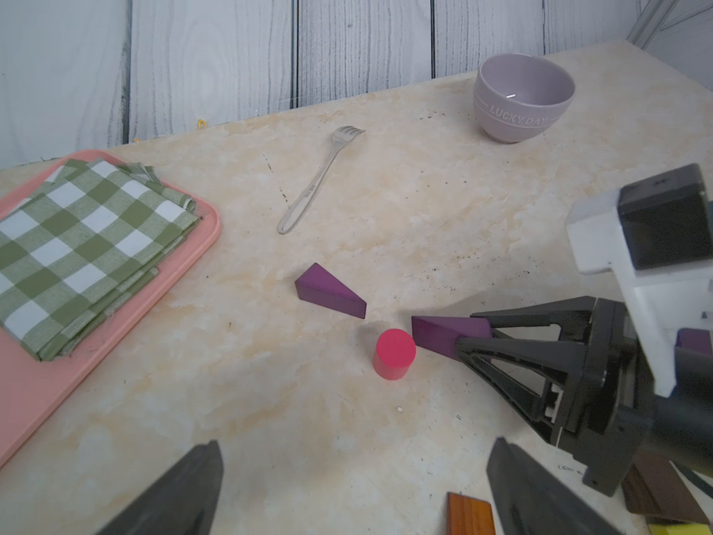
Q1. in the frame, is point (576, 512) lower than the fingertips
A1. yes

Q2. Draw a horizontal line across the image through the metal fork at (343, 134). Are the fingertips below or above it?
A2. below

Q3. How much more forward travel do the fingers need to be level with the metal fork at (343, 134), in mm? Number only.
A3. 346

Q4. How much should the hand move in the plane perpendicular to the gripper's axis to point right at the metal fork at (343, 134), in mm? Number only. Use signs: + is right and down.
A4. (-3, -74)

